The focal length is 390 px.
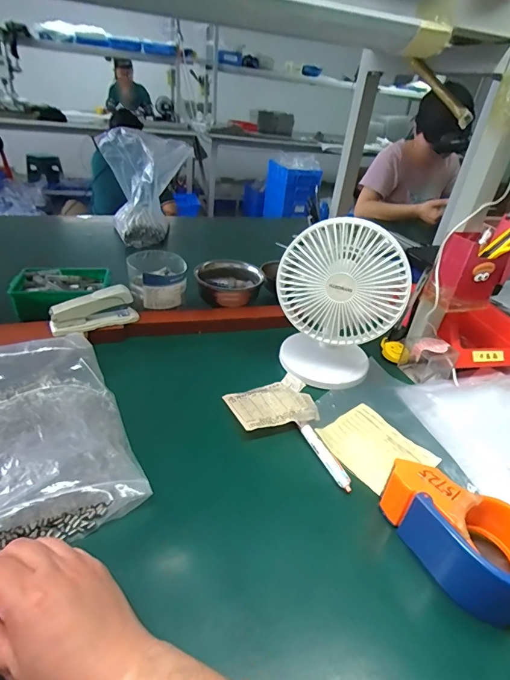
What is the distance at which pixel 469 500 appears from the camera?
0.357 meters

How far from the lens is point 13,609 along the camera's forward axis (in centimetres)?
22.8

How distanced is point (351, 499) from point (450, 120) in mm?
1281

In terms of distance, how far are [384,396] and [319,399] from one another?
4.14 inches

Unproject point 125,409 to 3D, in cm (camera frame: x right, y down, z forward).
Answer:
(-16.3, 8.8, 49.2)

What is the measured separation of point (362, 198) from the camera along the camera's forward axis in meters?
1.438

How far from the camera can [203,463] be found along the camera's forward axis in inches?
16.96

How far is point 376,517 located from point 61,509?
0.304 metres

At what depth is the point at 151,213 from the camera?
3.293ft

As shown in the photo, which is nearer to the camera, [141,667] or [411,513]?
[141,667]

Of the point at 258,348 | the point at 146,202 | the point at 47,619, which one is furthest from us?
the point at 146,202

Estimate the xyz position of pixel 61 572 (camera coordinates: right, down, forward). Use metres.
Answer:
(-0.125, 0.151, 0.253)

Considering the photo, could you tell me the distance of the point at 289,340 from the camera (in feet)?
2.099

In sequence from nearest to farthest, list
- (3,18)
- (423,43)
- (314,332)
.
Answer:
(423,43) → (314,332) → (3,18)

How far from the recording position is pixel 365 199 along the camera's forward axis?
1.430 metres

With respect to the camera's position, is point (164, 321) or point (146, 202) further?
point (146, 202)

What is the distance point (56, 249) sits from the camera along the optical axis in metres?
1.316

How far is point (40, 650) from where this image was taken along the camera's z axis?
0.221 m

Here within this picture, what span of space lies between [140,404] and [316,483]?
241mm

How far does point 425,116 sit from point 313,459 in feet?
4.212

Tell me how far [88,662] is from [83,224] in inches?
45.40

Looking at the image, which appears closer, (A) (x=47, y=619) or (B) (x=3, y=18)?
(A) (x=47, y=619)

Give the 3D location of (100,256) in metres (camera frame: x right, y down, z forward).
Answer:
(-0.500, -0.271, 1.270)
